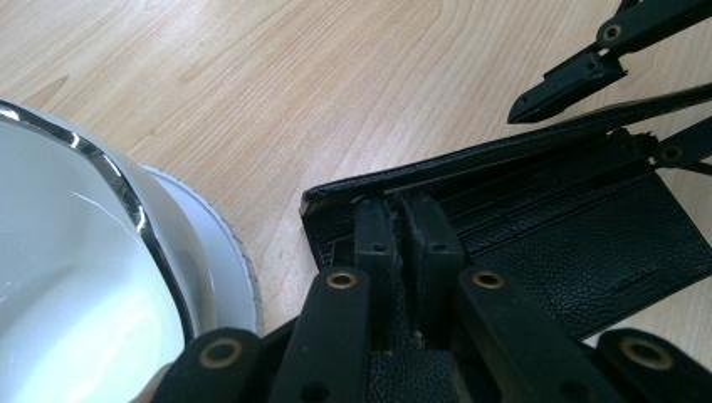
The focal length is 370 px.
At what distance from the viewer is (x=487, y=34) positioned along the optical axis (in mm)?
239

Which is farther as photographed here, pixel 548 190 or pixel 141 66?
pixel 141 66

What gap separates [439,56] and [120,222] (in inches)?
7.74

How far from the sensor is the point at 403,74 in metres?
0.222

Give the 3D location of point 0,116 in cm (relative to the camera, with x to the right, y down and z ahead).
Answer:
(-8.5, -2.0, 8.6)

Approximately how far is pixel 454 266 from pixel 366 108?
0.152 m

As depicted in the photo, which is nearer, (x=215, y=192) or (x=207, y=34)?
(x=215, y=192)

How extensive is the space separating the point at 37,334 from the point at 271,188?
0.361 ft

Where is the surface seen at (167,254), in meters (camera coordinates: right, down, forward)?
(-0.047, 0.013, 0.090)

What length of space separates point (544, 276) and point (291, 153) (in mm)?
140

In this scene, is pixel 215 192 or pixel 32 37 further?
pixel 32 37

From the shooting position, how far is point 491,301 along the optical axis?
0.065 m

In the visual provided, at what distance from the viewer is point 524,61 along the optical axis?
23.4cm

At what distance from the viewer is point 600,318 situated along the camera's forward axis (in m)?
0.166

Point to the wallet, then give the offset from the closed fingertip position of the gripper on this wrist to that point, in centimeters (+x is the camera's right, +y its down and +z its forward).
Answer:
(588, 244), offset (10.3, 1.3, 6.3)

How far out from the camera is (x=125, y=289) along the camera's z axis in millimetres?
150

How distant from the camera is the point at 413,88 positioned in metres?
0.219

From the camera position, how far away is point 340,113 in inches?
8.20
